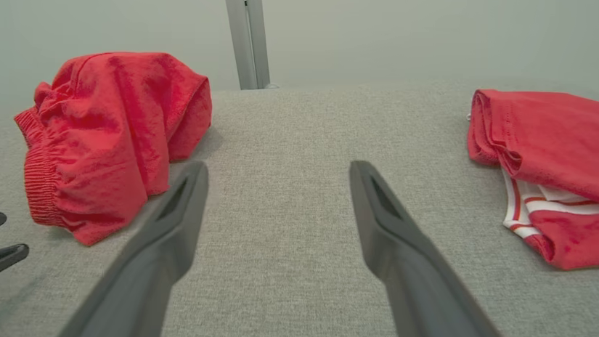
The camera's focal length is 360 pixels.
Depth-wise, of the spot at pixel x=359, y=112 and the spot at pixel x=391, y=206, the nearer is the spot at pixel x=391, y=206.
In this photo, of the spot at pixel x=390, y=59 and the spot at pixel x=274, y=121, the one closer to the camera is the spot at pixel x=274, y=121.
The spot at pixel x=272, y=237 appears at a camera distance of 10.0 inches.
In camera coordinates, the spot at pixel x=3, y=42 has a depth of 29.9 inches.
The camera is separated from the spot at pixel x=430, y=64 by 30.0 inches.
